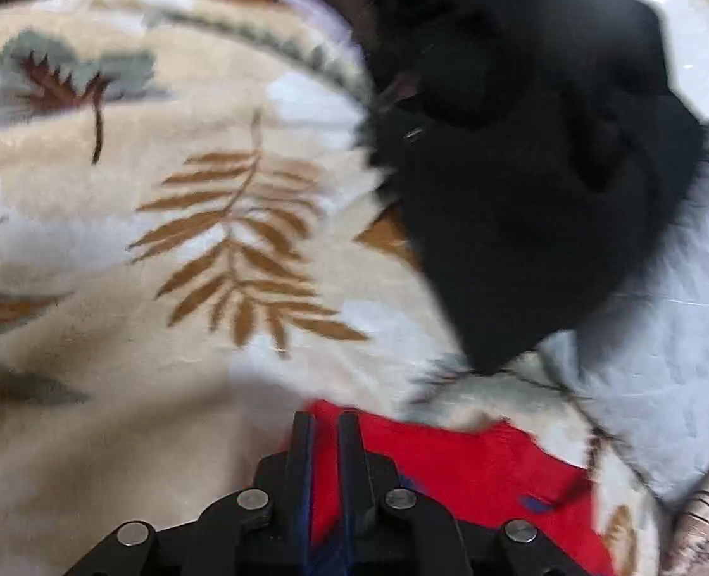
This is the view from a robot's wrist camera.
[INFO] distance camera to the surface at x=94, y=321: 12.5 centimetres
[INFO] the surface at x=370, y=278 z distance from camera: 24.3 centimetres
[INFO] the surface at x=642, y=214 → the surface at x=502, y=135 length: 12.2 centimetres
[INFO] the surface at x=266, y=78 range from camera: 25.2 centimetres
